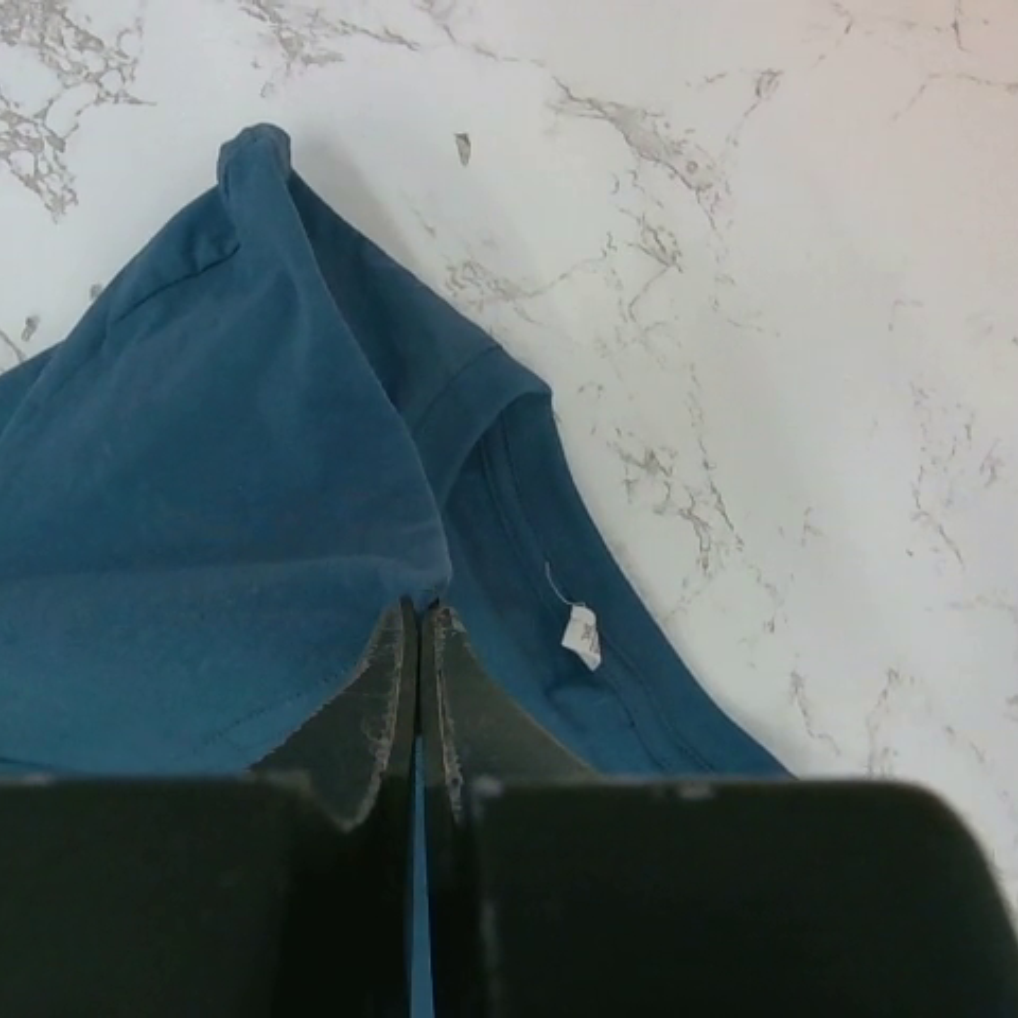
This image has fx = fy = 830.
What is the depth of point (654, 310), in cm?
28.7
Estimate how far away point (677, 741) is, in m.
0.26
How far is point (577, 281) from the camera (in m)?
0.29
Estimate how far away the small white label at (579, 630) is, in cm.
26.2
